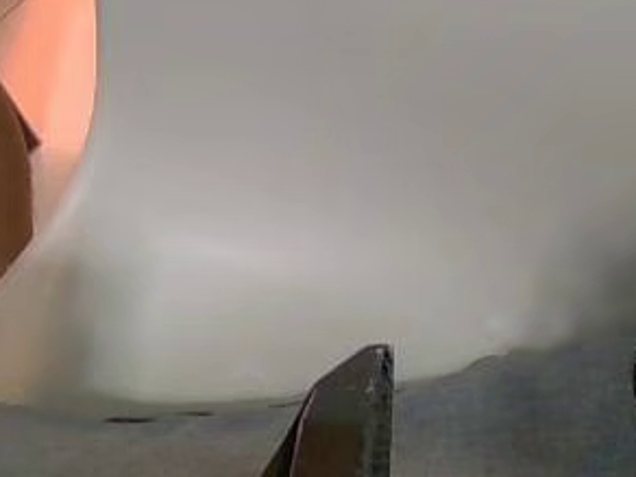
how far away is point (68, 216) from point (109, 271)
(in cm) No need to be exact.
4 cm
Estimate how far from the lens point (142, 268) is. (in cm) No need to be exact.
48 cm
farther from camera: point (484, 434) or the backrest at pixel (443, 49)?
the backrest at pixel (443, 49)
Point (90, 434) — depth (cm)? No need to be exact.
33 cm
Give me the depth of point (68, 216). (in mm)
505 mm
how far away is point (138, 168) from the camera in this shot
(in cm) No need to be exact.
49 cm
